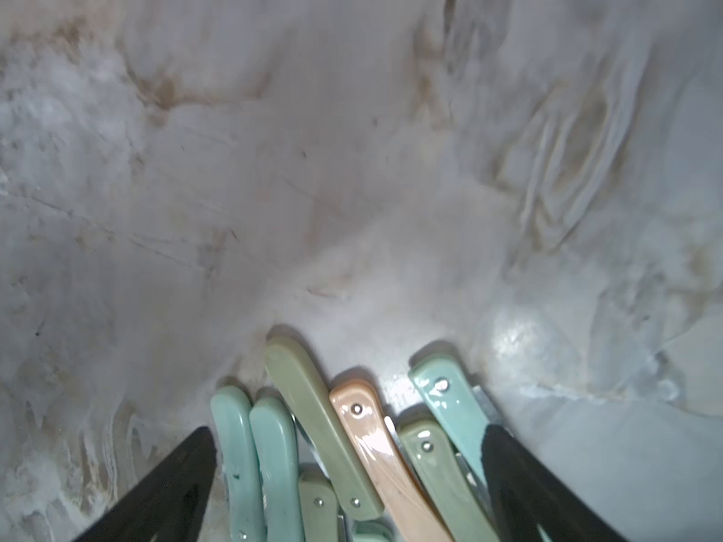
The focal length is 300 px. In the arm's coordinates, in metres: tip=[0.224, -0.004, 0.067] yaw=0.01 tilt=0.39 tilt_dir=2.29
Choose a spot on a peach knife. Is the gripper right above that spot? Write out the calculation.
Peach knife: pixel (377, 454)
Spot straight below the gripper: (381, 361)
Offset right in the image: about 0.000 m
Offset up in the image: about -0.041 m
Image right, in the arm's axes = (cos(yaw), sin(yaw)) = (cos(0.01), sin(0.01)) = (1.000, 0.010)
Image up, in the arm's axes = (-sin(yaw), cos(yaw)) = (-0.010, 1.000)
Move = offset right * image right + offset up * image up = 0.000 * (1.000, 0.010) + (-0.041) * (-0.010, 1.000) = (0.000, -0.041) m
New position = tip + move = (0.224, -0.004) + (0.000, -0.041) = (0.224, -0.045) m
Length of the move = sqrt(0.000^2 + (-0.041)^2) = 0.041 m
Lined up (within 0.02 m)? 0.041 >= 0.02, so no
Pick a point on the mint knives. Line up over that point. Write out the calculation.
Mint knives: pixel (274, 459)
Spot straight below the gripper: (381, 361)
Offset right in the image: about -0.056 m
Offset up in the image: about -0.055 m
Image right, in the arm's axes = (cos(yaw), sin(yaw)) = (cos(0.01), sin(0.01)) = (1.000, 0.010)
Image up, in the arm's axes = (-sin(yaw), cos(yaw)) = (-0.010, 1.000)
Move = offset right * image right + offset up * image up = -0.056 * (1.000, 0.010) + (-0.055) * (-0.010, 1.000) = (-0.055, -0.056) m
New position = tip + move = (0.224, -0.004) + (-0.055, -0.056) = (0.169, -0.060) m
Length of the move = sqrt((-0.055)^2 + (-0.056)^2) = 0.078 m
Already lined up (within 0.02 m)? 0.078 >= 0.02, so no
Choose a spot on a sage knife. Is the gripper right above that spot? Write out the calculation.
Sage knife: pixel (321, 431)
Spot straight below the gripper: (381, 361)
Offset right in the image: about -0.028 m
Offset up in the image: about -0.035 m
Image right, in the arm's axes = (cos(yaw), sin(yaw)) = (cos(0.01), sin(0.01)) = (1.000, 0.010)
Image up, in the arm's axes = (-sin(yaw), cos(yaw)) = (-0.010, 1.000)
Move = offset right * image right + offset up * image up = -0.028 * (1.000, 0.010) + (-0.035) * (-0.010, 1.000) = (-0.028, -0.035) m
New position = tip + move = (0.224, -0.004) + (-0.028, -0.035) = (0.196, -0.039) m
Length of the move = sqrt((-0.028)^2 + (-0.035)^2) = 0.045 m
Lined up (within 0.02 m)? 0.045 >= 0.02, so no
